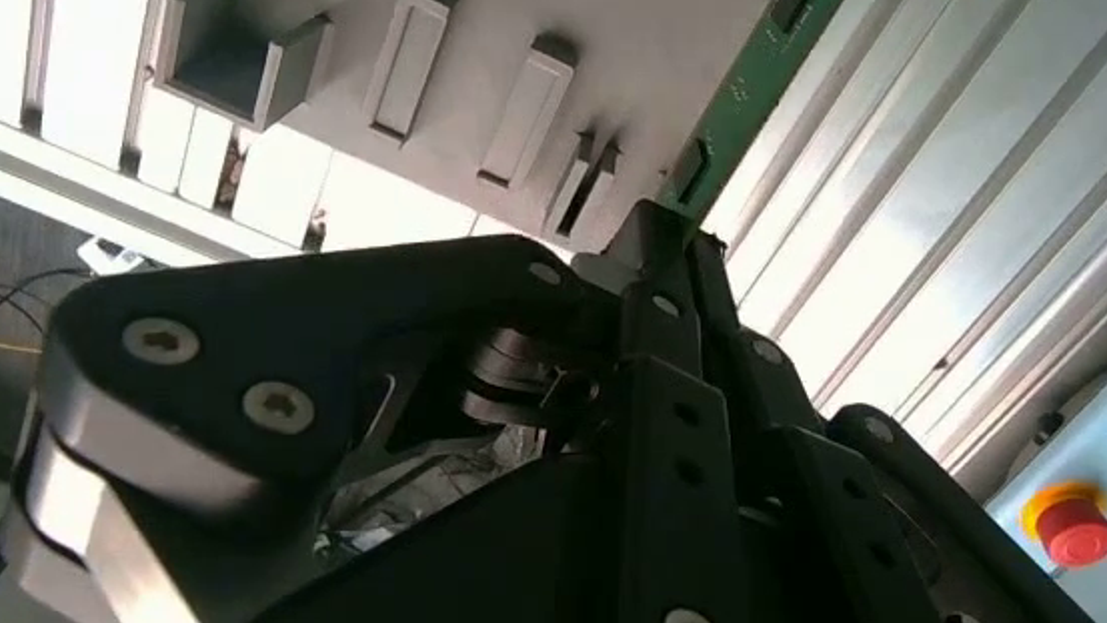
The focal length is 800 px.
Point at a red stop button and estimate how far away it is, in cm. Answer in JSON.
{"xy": [1073, 531], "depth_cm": 33.1}
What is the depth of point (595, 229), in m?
0.323
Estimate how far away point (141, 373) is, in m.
0.071
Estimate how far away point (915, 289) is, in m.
0.343
